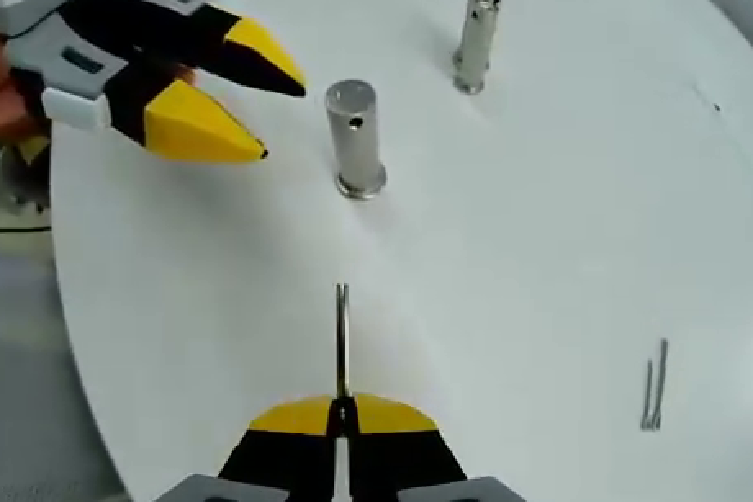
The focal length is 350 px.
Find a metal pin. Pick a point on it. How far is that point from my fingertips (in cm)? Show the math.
Where the fingertips would meet: at (347, 402), depth ≈ 12.5 cm
Metal pin: at (360, 179), depth ≈ 15.6 cm
Ahead = object depth - fingertip depth = 15.6 - 12.5 = 3.1 cm
Right of the fingertips ≈ 0.7 cm
Down from the fingertips ≈ -9.1 cm
Total distance = sqrt(ahead^2 + right^2 + down^2) = sqrt(3.1^2 + 0.7^2 + (-9.1)^2) = 9.6 cm
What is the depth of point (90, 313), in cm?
17.2
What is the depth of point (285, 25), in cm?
23.0
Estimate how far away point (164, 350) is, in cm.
16.0
